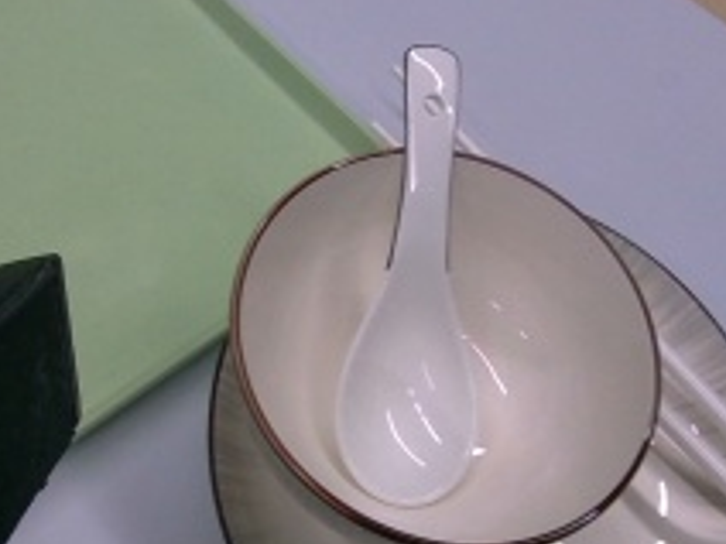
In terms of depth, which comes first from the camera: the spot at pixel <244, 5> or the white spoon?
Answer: The white spoon.
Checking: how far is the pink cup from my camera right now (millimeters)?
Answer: Not in this picture.
